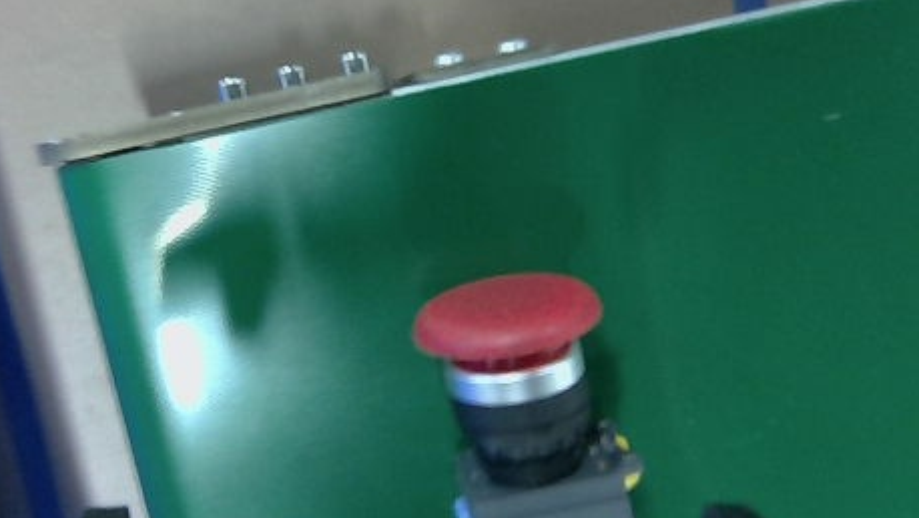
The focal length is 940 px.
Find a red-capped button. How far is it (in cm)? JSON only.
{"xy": [510, 318], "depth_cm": 21.0}
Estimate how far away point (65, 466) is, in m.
0.296
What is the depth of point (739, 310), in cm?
22.3
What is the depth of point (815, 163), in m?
0.219
